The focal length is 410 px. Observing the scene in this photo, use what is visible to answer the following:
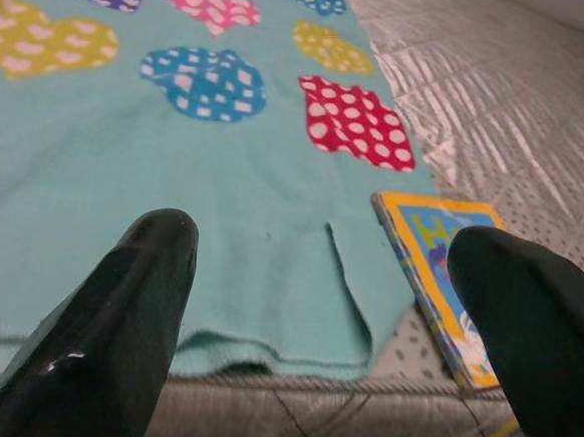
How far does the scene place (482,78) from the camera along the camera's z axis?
29.87 inches

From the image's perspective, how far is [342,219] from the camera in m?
0.36

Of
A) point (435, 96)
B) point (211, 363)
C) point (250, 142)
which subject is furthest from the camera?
point (435, 96)

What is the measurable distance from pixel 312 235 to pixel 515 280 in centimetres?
25.7

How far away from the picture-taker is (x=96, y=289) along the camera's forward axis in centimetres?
6.5

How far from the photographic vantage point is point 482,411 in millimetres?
299

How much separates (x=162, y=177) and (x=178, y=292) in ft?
0.81

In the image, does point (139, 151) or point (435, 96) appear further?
point (435, 96)

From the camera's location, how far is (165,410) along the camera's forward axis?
0.24 m

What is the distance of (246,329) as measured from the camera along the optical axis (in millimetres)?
253

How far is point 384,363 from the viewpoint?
0.955 ft

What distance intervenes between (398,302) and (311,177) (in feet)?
0.45

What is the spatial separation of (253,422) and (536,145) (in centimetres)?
61.8

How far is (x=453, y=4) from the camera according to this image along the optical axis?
1.07 m

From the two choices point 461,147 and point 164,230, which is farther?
point 461,147

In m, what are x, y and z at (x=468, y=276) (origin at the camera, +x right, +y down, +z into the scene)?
(0.041, 0.013, 0.093)

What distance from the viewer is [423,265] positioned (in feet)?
1.16

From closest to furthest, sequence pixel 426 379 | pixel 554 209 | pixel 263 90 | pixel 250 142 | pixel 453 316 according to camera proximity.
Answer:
pixel 426 379, pixel 453 316, pixel 250 142, pixel 263 90, pixel 554 209

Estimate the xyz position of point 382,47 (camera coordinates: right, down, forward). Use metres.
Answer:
(0.157, -0.295, 0.689)

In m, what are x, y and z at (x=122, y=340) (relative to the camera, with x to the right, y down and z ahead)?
(-0.025, 0.018, 0.061)

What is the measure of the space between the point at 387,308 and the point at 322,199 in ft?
0.37

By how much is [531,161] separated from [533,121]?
6.18 inches

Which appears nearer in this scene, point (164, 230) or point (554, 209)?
point (164, 230)
